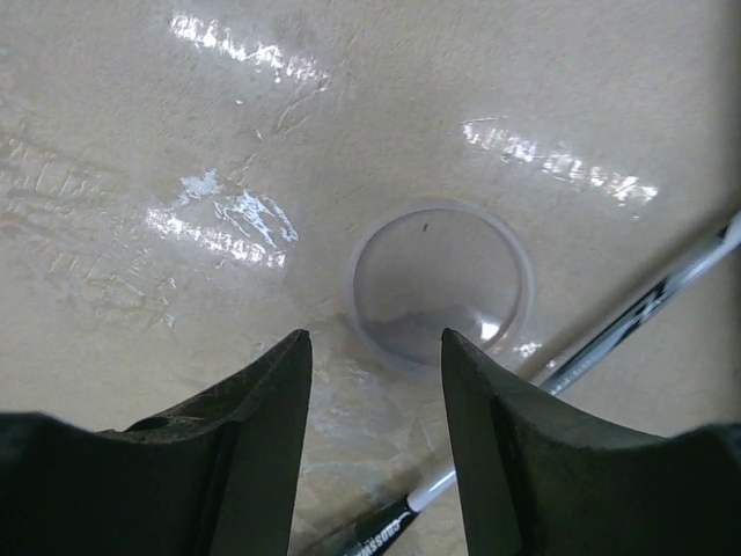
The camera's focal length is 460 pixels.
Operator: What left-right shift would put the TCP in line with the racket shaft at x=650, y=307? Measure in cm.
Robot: Right by 9.1 centimeters.
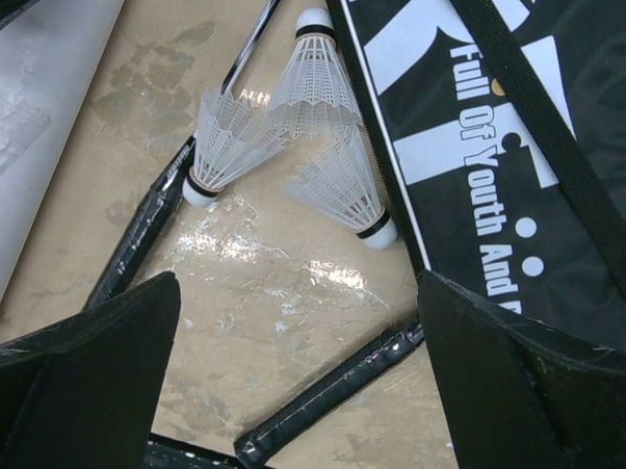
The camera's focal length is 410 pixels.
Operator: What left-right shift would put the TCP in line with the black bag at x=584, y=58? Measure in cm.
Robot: Right by 16.1 centimeters.
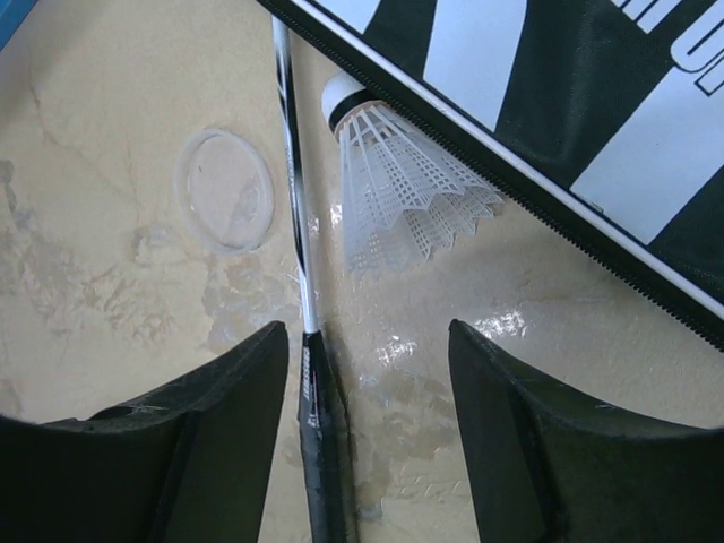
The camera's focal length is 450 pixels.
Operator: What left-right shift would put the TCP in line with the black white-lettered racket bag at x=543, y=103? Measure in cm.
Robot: Right by 5.4 centimeters.
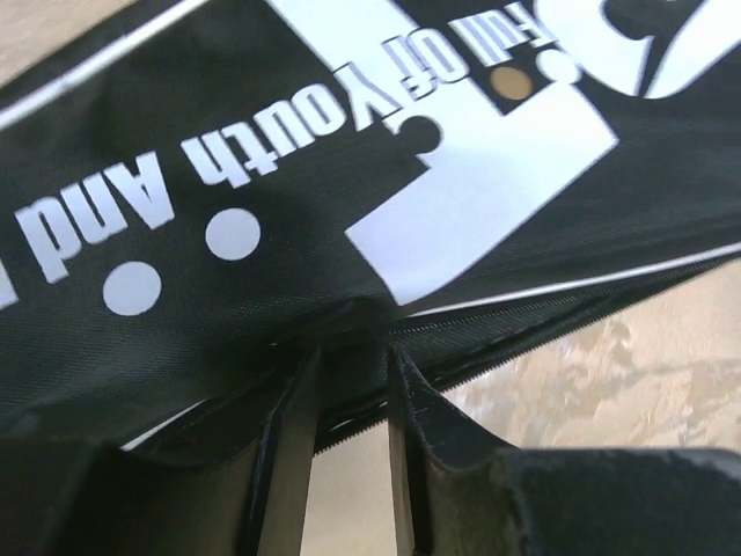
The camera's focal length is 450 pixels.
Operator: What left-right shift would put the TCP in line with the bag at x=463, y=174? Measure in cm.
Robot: Right by 3.7 centimeters.
